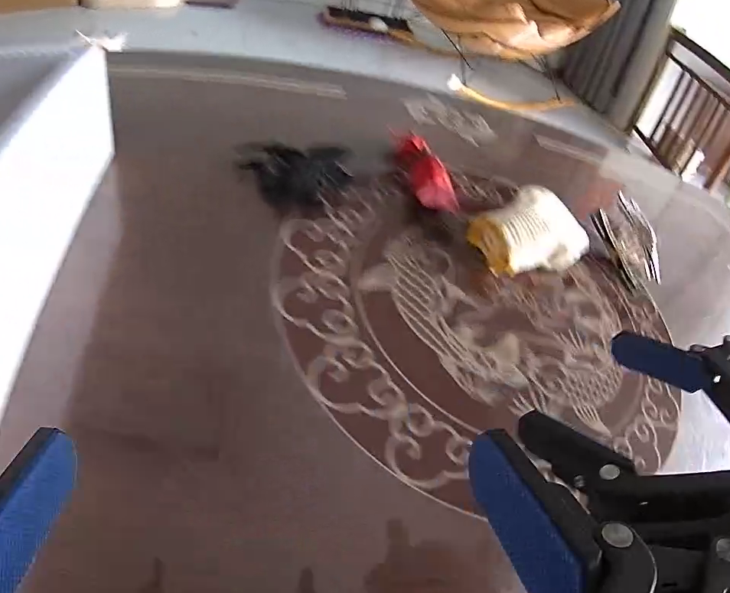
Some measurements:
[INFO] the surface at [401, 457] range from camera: 23.6 centimeters.
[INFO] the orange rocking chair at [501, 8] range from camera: 147.0 centimeters.
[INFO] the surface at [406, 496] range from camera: 22.3 centimeters.
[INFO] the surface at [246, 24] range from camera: 191.0 centimeters.
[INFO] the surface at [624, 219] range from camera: 38.9 centimeters.
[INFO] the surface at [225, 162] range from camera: 35.8 centimeters.
